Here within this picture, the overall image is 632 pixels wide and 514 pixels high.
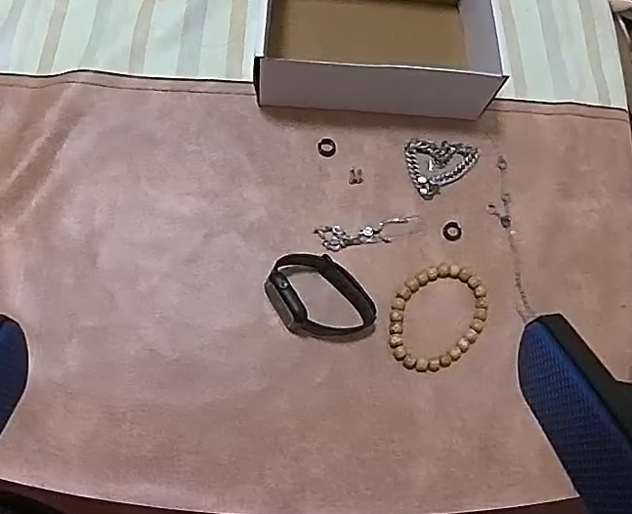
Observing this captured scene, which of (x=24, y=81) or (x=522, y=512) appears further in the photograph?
(x=24, y=81)

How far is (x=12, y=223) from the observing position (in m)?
0.402

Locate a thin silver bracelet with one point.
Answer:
(363, 234)

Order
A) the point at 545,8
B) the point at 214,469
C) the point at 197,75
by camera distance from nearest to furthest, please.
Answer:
the point at 214,469 → the point at 197,75 → the point at 545,8

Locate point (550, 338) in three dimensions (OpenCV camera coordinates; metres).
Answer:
(0.045, 0.017, 0.108)

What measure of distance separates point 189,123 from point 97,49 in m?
0.106

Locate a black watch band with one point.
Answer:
(320, 308)

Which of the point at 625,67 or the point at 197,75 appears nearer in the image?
the point at 197,75

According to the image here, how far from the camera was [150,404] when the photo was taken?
1.263ft

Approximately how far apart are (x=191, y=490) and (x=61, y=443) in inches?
3.68

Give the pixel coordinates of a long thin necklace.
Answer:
(512, 252)

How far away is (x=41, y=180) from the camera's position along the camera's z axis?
0.412 meters

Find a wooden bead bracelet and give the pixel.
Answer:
[438,318]

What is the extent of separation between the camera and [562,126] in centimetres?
46.6

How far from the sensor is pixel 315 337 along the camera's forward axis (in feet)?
1.338

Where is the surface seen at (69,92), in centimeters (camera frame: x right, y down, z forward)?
(-19.5, -12.5, 43.1)

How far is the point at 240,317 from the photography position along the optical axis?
1.333ft

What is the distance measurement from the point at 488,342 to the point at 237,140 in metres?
0.237

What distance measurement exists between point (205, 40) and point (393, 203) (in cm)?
19.9

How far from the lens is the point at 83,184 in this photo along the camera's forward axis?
416mm

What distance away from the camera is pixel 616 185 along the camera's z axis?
45.9 cm

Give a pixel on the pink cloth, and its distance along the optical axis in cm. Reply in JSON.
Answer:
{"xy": [118, 262], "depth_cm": 40.6}
